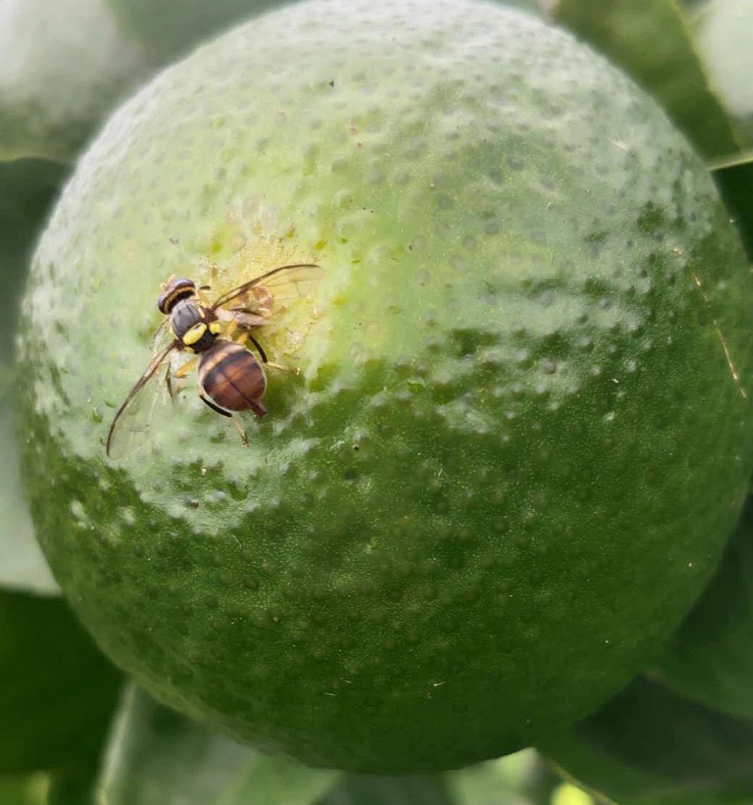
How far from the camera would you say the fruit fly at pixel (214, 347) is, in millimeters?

Around 68 millimeters.

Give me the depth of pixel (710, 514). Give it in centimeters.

Around 8 centimeters.

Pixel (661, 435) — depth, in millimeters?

Around 73 millimeters.

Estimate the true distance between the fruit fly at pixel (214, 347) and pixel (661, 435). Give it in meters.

Around 0.02 meters.

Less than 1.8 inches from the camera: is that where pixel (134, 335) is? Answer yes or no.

No.

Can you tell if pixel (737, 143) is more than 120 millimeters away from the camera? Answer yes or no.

No.

